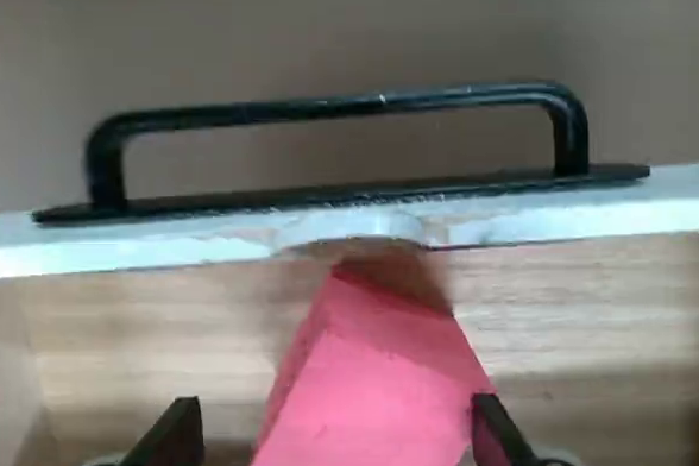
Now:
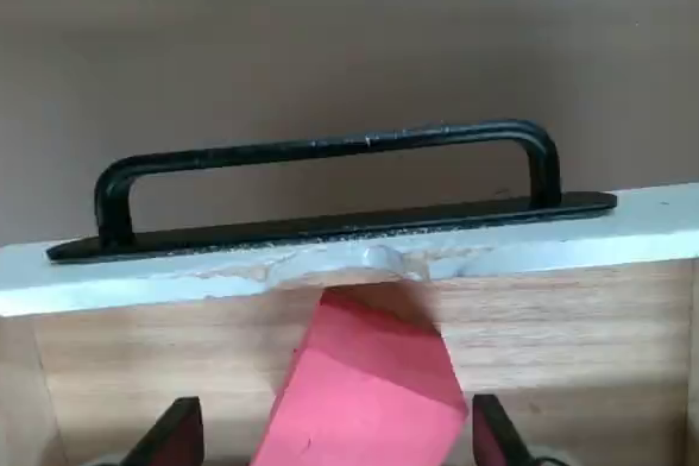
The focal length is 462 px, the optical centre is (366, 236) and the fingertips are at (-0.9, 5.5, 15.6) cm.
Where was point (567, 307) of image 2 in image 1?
[587, 289]
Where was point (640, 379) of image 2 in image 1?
[659, 367]
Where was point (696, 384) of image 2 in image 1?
out of view
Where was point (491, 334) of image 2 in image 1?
[506, 316]
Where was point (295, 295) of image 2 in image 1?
[301, 270]
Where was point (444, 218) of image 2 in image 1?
[463, 184]
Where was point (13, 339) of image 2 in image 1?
out of view
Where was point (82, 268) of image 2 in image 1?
[70, 231]
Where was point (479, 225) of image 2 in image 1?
[501, 192]
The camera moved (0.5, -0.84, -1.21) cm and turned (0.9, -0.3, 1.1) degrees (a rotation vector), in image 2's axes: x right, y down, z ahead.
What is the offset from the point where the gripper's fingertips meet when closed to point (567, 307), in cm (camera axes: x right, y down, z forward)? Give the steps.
Same point in image 1: (587, 289)
Lens distortion: small
Corrected for the turn = (587, 289) rotated by (-0.9, 0.3, -1.1) degrees = (591, 292)
Disparity in x = 591 - 567 = 24 px
Pixels from centre = 591 - 366 = 225 px
Depth = (focal length · move right - pixels from centre · move ahead) / disparity = (462 · 0.5 - 225 · (-1.21)) / 24 = (231 - (-272.25)) / 24 = 503.25 / 24 = 21.0 cm
Right of the camera = (x - centre x) · depth / focal length = (567 - 366) · 21.0 / 462 = 9.1 cm
Down from the camera = (y - centre y) · depth / focal length = (307 - 236) · 21.0 / 462 = 3.2 cm
From the fingertips = (right, down, depth) - fingertips = (9.1, 3.2, 21.0) - (-0.9, 5.5, 15.6) = (10.0, -2.3, 5.4) cm
If I closed now, would that point be between the fingertips? no
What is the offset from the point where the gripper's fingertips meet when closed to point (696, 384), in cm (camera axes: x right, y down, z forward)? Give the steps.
Same point in image 1: out of view, so can't triangulate
Depth by eye ≈ 21.2 cm
Right of the camera ≈ 15.3 cm
Down from the camera ≈ 6.9 cm
From the fingertips = (right, down, depth) - fingertips = (15.3, 6.9, 21.2) - (-0.9, 5.5, 15.6) = (16.2, 1.4, 5.6) cm
If I closed now, would that point be between the fingertips? no
